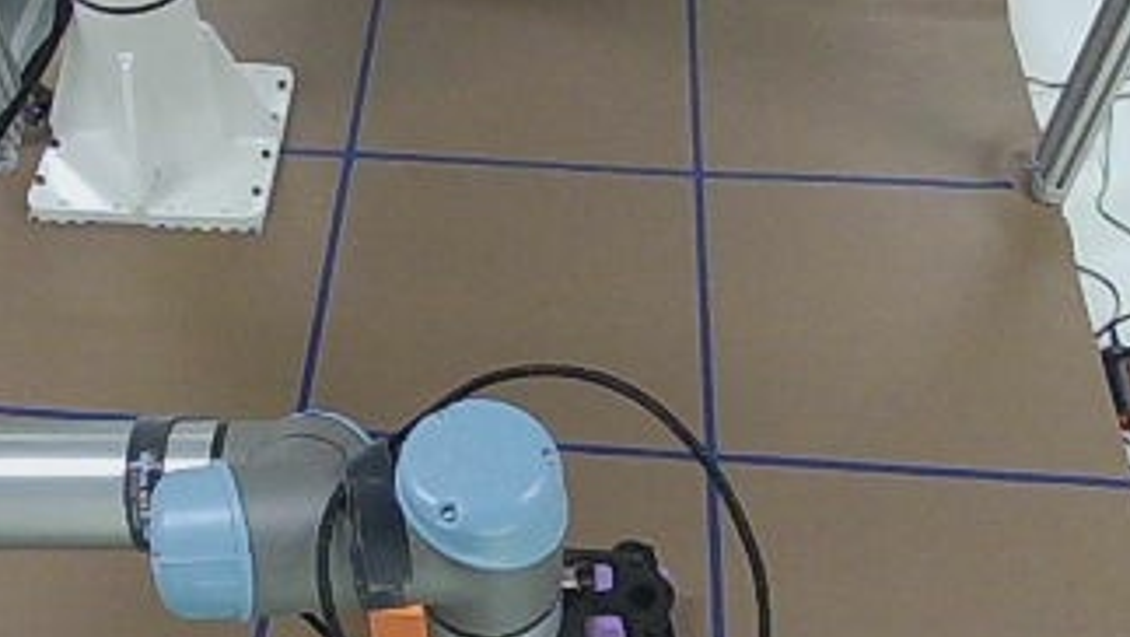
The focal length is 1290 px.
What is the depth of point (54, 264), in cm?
137.3
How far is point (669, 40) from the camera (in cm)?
160.3
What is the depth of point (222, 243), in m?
1.394
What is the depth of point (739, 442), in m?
1.247
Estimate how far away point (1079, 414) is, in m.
1.262
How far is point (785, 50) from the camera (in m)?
1.586
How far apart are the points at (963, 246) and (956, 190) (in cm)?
8.6
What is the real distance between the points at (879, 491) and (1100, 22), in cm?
52.2
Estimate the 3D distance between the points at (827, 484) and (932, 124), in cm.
55.1
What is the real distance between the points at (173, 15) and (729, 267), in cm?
62.8
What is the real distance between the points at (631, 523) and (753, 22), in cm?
77.9
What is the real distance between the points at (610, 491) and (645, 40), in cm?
68.6
